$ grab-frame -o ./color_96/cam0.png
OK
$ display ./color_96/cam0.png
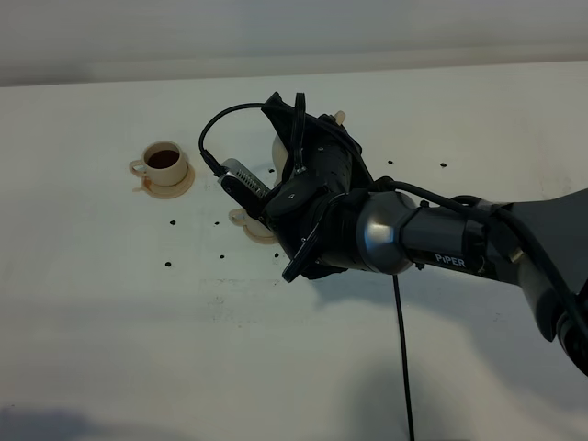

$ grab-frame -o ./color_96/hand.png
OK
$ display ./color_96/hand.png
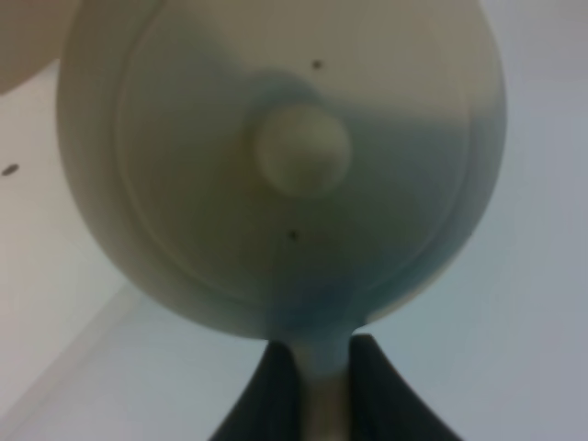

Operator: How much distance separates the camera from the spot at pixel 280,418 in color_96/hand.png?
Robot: roughly 8.6 cm
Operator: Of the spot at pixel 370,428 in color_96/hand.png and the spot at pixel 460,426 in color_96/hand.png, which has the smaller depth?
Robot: the spot at pixel 370,428 in color_96/hand.png
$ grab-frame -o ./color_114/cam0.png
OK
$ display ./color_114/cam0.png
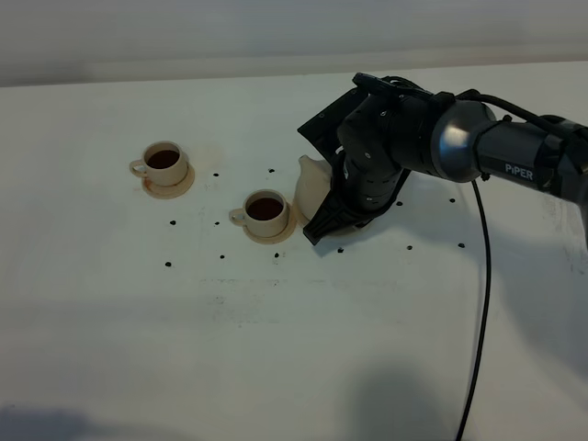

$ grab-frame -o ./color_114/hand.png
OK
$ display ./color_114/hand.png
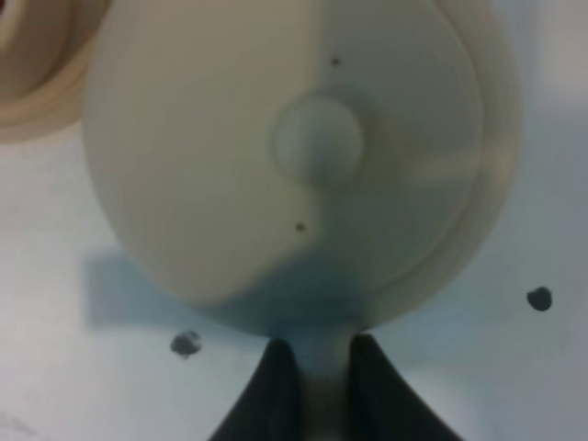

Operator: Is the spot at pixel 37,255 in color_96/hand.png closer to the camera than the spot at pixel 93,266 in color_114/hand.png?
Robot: no
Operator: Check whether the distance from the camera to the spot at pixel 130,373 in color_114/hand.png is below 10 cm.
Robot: no
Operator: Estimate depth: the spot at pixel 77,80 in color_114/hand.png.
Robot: roughly 14.1 cm
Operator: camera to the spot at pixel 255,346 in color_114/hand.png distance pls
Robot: roughly 16.2 cm
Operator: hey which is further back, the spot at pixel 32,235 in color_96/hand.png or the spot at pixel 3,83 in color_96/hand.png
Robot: the spot at pixel 32,235 in color_96/hand.png
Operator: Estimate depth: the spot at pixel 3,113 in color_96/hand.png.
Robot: roughly 20.1 cm
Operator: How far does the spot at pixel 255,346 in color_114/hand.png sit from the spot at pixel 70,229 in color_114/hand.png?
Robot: roughly 6.0 cm
